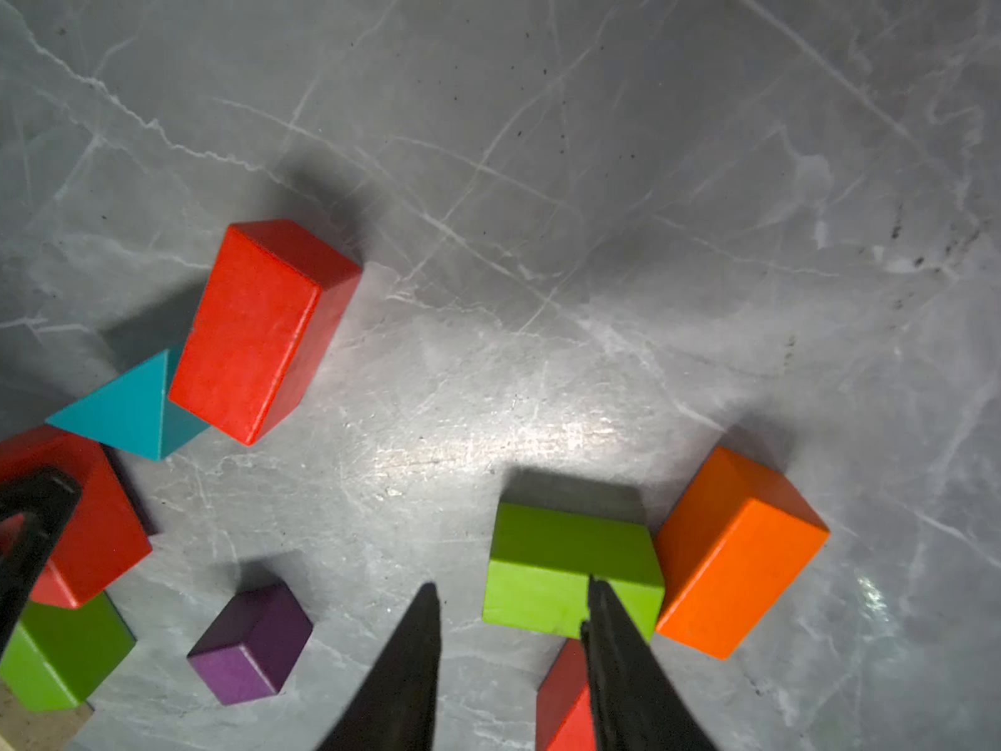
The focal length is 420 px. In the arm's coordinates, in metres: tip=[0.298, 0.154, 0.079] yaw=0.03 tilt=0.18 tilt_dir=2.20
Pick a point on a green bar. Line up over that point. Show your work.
Green bar: at (565, 546)
Going straight down, the gripper lands at: (515, 447)
Offset right in the picture ~ 0.020 m
Offset up in the picture ~ -0.028 m
Picture right, in the arm's axes = (cos(yaw), sin(yaw)) = (cos(0.03), sin(0.03)) = (1.000, 0.030)
Picture up, in the arm's axes = (-sin(yaw), cos(yaw)) = (-0.030, 1.000)
Move = offset right * picture right + offset up * picture up = 0.020 * (1.000, 0.030) + (-0.028) * (-0.030, 1.000) = (0.021, -0.027) m
Target = tip + move = (0.298, 0.154) + (0.021, -0.027) = (0.319, 0.127) m
Length of the move = sqrt(0.021**2 + (-0.027)**2) = 0.034 m
Lined up to begin with (within 0.02 m)? 0.034 >= 0.02, so no
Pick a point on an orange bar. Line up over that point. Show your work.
Orange bar: at (734, 552)
Going straight down, the gripper lands at: (515, 447)
Offset right in the picture ~ 0.073 m
Offset up in the picture ~ -0.017 m
Picture right, in the arm's axes = (cos(yaw), sin(yaw)) = (cos(0.03), sin(0.03)) = (1.000, 0.030)
Picture up, in the arm's axes = (-sin(yaw), cos(yaw)) = (-0.030, 1.000)
Move = offset right * picture right + offset up * picture up = 0.073 * (1.000, 0.030) + (-0.017) * (-0.030, 1.000) = (0.074, -0.015) m
Target = tip + move = (0.298, 0.154) + (0.074, -0.015) = (0.372, 0.139) m
Length of the move = sqrt(0.074**2 + (-0.015)**2) = 0.076 m
Lined up to begin with (within 0.02 m)? 0.076 >= 0.02, so no
